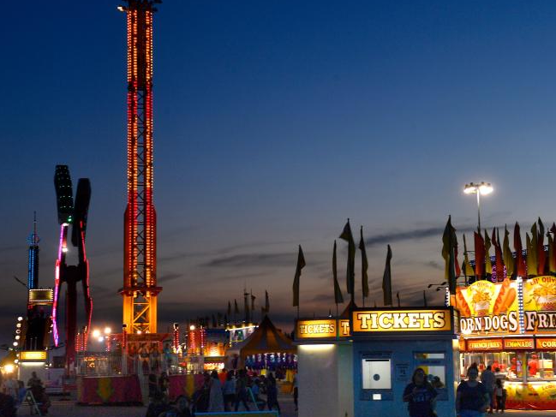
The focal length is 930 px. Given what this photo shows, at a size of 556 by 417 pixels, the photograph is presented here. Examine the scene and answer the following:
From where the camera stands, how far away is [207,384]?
29806 mm

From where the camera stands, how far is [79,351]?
1805 inches

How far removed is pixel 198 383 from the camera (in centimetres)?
4483

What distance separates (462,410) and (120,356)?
30276 millimetres

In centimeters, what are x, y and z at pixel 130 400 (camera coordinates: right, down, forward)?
(-666, 866, 4216)

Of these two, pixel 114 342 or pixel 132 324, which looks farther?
pixel 132 324

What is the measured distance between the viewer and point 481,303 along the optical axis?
36593 millimetres

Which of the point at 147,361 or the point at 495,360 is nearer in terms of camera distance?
the point at 495,360

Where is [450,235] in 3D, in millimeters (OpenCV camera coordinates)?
(6863, 1055, 37063)

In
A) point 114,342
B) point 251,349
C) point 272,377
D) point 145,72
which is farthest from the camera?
point 145,72

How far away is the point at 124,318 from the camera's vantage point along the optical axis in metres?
66.8

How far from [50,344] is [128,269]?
17.2 m

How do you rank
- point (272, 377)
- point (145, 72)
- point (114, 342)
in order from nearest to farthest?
point (272, 377)
point (114, 342)
point (145, 72)

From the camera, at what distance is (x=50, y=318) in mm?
80165

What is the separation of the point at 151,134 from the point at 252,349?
101 ft

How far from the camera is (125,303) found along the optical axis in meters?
66.3

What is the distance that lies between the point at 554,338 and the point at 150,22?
140 ft

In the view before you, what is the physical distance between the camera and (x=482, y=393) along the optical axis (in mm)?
15297

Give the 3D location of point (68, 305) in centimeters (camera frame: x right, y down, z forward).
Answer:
(-1733, 802, 7707)

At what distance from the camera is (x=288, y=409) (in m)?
36.7

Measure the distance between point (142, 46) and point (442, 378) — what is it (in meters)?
52.3

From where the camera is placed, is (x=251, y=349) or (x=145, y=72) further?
(x=145, y=72)

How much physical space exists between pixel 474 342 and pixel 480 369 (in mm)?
1874
